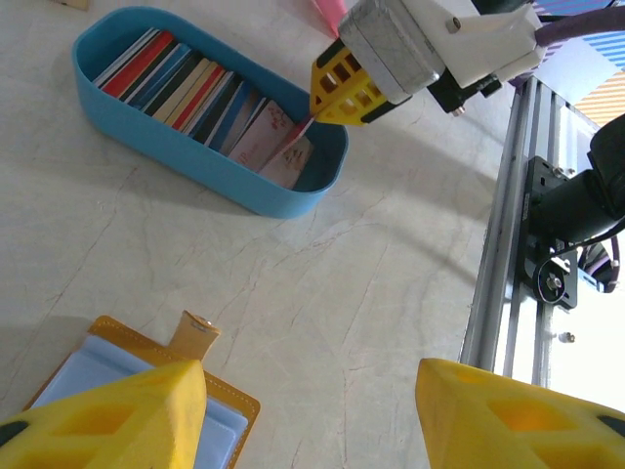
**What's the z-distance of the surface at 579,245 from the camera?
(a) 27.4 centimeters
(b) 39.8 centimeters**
b

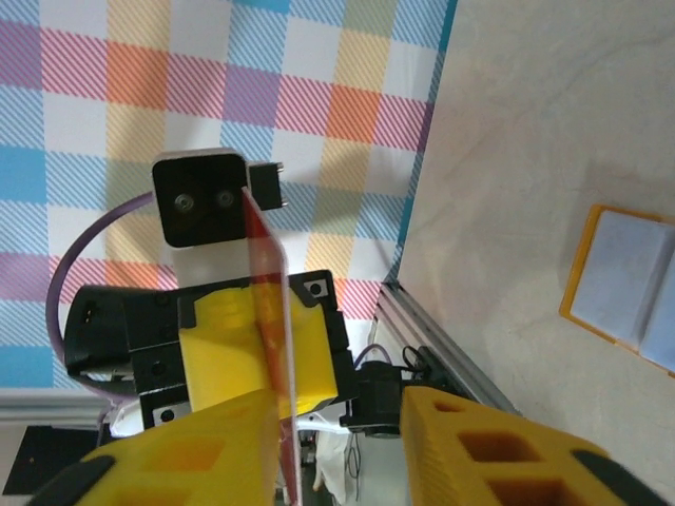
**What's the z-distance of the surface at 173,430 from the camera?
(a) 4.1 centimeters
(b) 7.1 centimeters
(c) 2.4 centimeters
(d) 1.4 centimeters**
b

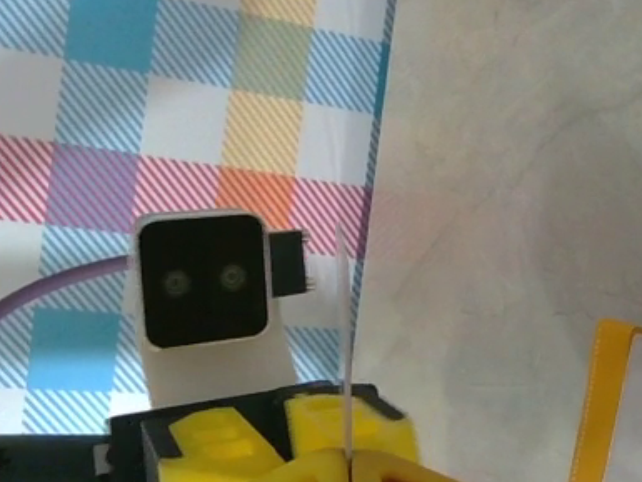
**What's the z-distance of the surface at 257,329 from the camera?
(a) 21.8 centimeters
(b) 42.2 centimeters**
a

